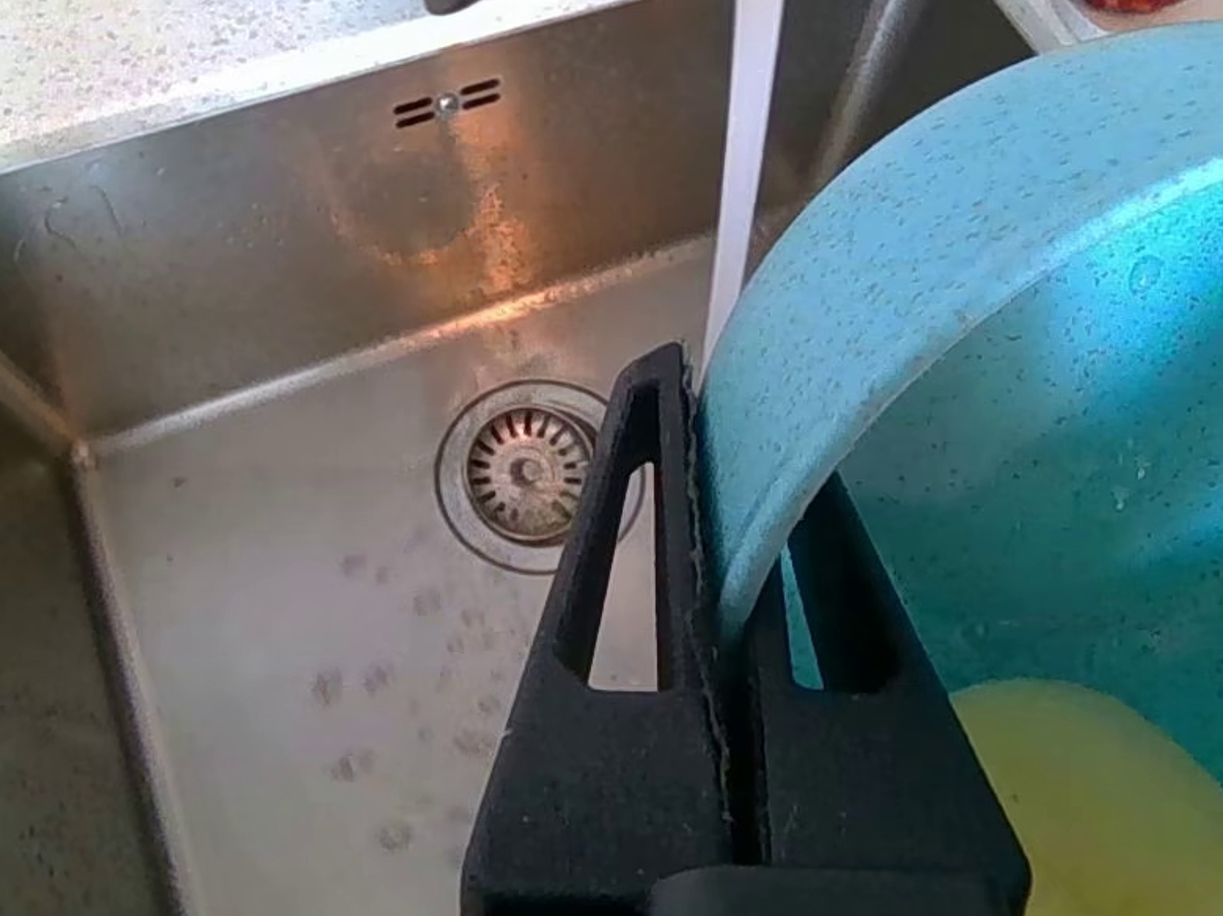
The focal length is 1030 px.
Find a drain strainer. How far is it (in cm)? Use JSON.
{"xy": [513, 465], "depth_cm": 59.9}
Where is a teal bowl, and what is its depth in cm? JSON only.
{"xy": [1164, 327], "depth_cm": 15.7}
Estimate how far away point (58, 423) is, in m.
0.567
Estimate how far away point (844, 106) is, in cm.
59.3
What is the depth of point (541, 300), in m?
0.641
